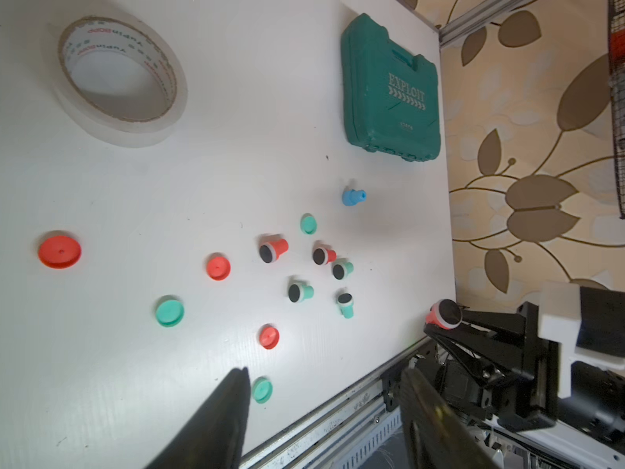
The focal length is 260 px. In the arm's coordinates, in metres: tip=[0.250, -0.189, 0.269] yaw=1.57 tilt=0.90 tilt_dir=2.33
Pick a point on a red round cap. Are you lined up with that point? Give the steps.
Red round cap: at (59, 253)
Where the gripper would land, going straight down: (169, 304)
Offset right in the image ≈ -0.085 m
Offset up in the image ≈ 0.049 m
Image right, in the arm's axes = (cos(yaw), sin(yaw)) = (cos(1.57), sin(1.57)) = (0.001, 1.000)
Image up, in the arm's axes = (-sin(yaw), cos(yaw)) = (-1.000, 0.001)
Move = offset right × image right + offset up × image up = -0.085 × (0.001, 1.000) + 0.049 × (-1.000, 0.001) = (-0.049, -0.085) m
New position = tip + move = (0.250, -0.189) + (-0.049, -0.085) = (0.201, -0.274) m
Length of the move = √((-0.049)² + (-0.085)²) = 0.098 m
Lined up (within 0.02 m)? 0.098 ≥ 0.02, so no
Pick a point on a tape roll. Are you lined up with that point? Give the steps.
Tape roll: at (88, 30)
Where the gripper would land, going straight down: (169, 304)
Offset right in the image ≈ -0.078 m
Offset up in the image ≈ 0.222 m
Image right, in the arm's axes = (cos(yaw), sin(yaw)) = (cos(1.57), sin(1.57)) = (0.001, 1.000)
Image up, in the arm's axes = (-sin(yaw), cos(yaw)) = (-1.000, 0.001)
Move = offset right × image right + offset up × image up = -0.078 × (0.001, 1.000) + 0.222 × (-1.000, 0.001) = (-0.222, -0.078) m
New position = tip + move = (0.250, -0.189) + (-0.222, -0.078) = (0.028, -0.267) m
Length of the move = √((-0.222)² + (-0.078)²) = 0.235 m
Lined up (within 0.02 m)? 0.235 ≥ 0.02, so no
